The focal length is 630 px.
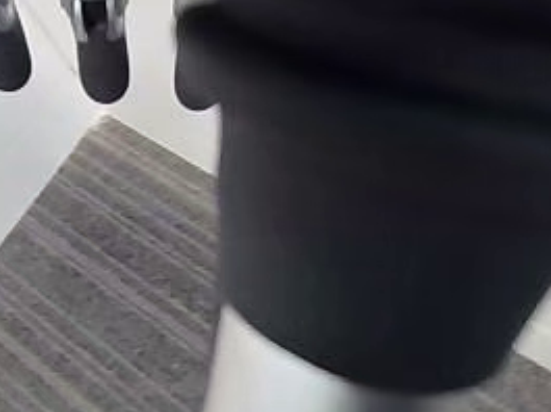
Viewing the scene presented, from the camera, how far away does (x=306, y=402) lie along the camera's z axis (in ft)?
0.222

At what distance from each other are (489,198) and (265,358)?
0.093 feet

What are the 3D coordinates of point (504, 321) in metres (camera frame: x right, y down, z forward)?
(0.023, 0.012, 0.070)

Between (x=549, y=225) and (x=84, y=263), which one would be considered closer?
(x=549, y=225)

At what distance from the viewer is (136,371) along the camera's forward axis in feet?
1.978

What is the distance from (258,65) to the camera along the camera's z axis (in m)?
0.059

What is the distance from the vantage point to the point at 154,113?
64.1 cm

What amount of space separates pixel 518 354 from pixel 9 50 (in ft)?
1.840

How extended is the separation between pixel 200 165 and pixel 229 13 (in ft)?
1.967

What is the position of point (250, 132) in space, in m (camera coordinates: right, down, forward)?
(-0.002, -0.007, 0.061)

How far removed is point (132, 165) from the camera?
0.665 metres

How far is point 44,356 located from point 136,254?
0.136 m

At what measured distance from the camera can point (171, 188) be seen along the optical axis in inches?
25.75

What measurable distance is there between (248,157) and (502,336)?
3.4 centimetres

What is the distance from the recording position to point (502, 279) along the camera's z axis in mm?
66

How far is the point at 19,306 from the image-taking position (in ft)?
2.080

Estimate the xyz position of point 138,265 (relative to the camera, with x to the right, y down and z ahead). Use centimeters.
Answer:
(-14.0, 6.0, 63.4)

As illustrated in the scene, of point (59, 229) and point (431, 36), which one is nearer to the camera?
point (431, 36)

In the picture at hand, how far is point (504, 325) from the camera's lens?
0.071 meters

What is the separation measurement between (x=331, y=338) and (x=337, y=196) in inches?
0.58
